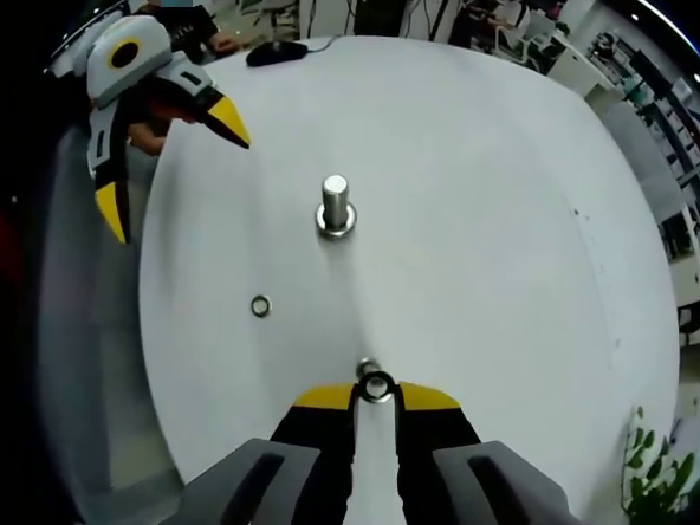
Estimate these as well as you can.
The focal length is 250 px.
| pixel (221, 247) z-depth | 21.8 cm |
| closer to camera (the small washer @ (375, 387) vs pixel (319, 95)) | the small washer @ (375, 387) |
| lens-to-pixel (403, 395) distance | 9.5 cm |
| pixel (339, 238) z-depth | 22.4 cm |
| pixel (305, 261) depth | 21.7 cm |
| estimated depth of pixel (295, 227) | 22.7 cm |
